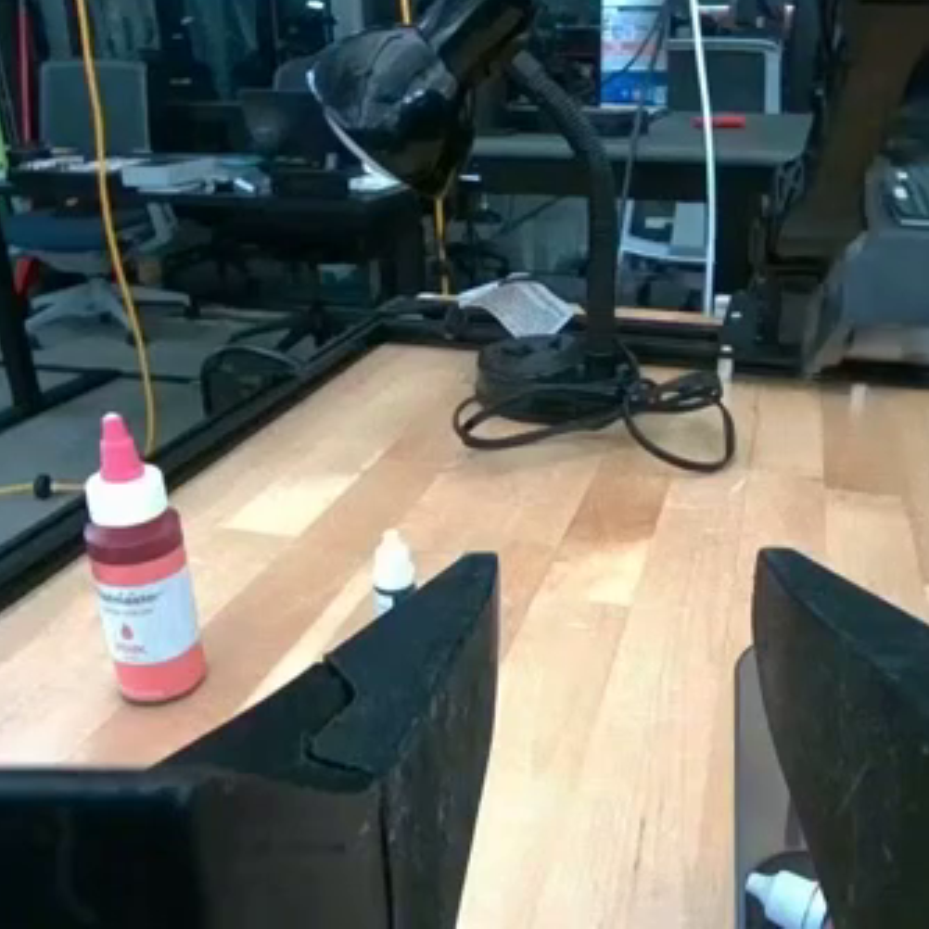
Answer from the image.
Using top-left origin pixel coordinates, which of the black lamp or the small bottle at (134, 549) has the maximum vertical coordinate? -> the small bottle
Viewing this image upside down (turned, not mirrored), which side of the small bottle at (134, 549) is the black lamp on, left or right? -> left
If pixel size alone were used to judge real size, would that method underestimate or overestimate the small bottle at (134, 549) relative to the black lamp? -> overestimate
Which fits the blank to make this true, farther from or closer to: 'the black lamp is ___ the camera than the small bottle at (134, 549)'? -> farther from
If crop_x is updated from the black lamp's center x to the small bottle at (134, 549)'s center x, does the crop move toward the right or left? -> left
